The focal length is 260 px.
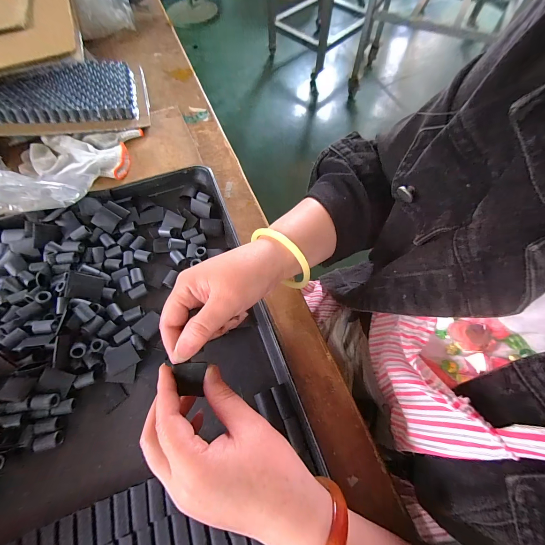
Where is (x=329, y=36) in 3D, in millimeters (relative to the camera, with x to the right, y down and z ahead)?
(462, -1897, 2121)

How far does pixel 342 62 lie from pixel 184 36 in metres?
1.215

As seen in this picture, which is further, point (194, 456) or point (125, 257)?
point (125, 257)

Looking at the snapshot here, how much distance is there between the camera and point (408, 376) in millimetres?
221

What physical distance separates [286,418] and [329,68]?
2393 millimetres

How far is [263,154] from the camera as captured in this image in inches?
60.98

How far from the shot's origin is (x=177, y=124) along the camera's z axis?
477 millimetres

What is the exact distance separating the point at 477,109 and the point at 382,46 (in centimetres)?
247.7

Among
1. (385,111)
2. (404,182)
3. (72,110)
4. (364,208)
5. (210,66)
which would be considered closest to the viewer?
(404,182)

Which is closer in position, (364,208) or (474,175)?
(474,175)

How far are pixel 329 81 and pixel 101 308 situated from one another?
7.654 feet

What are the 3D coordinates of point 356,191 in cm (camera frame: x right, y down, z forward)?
(8.7, -8.5, 27.6)

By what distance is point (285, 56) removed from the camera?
1873 millimetres

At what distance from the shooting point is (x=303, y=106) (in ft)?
5.811

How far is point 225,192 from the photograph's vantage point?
0.427 metres

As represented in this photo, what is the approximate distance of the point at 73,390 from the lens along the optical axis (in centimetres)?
27.8

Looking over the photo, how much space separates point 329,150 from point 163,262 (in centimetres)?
25.0

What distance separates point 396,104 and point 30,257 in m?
2.096

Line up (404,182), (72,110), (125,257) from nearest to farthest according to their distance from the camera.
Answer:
1. (404,182)
2. (125,257)
3. (72,110)

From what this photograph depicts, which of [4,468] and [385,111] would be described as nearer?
[4,468]

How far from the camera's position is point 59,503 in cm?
24.2

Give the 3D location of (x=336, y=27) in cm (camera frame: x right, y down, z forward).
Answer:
(51.1, -197.0, 212.1)

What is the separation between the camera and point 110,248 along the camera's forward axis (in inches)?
13.68
